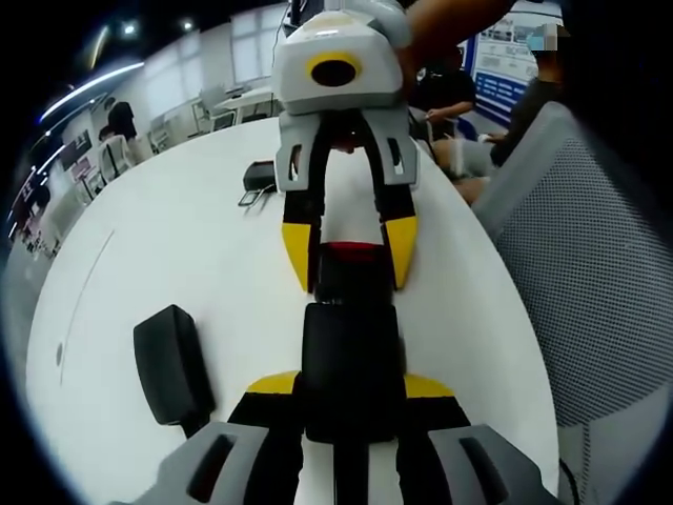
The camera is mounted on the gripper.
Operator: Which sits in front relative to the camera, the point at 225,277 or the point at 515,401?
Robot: That's the point at 515,401.
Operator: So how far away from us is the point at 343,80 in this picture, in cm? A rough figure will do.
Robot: That's 9 cm.
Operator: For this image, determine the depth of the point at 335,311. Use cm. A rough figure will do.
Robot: Its depth is about 12 cm.
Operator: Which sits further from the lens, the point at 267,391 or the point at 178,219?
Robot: It would be the point at 178,219.
